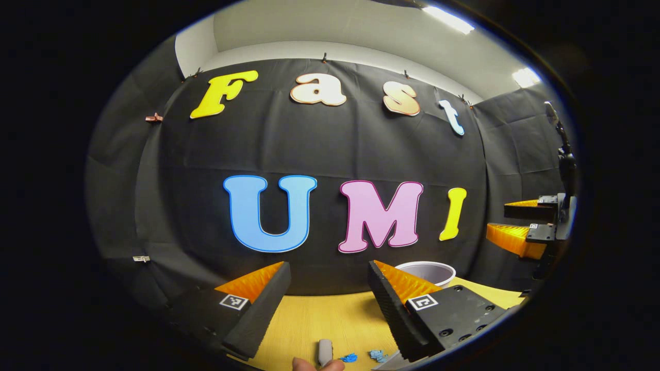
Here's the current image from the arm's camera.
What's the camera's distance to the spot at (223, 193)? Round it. Around 50 centimeters.
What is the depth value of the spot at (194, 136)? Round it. Around 48 centimeters.
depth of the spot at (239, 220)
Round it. Around 51 centimeters.
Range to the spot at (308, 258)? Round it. Around 56 centimeters.
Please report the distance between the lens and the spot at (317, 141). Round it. Around 56 centimeters.
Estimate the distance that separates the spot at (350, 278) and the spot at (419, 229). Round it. Around 37 centimeters.
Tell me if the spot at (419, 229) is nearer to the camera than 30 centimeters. No.
